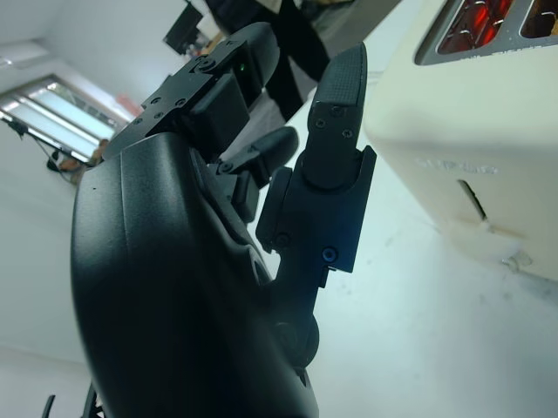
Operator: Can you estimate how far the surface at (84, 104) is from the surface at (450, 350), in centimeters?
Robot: 470.1 cm
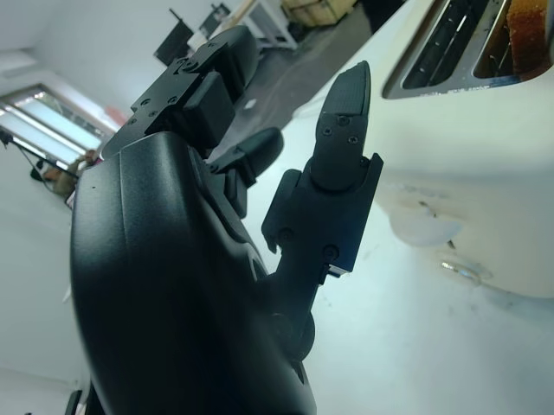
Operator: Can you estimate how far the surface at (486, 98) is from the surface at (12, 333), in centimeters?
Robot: 249.4 cm
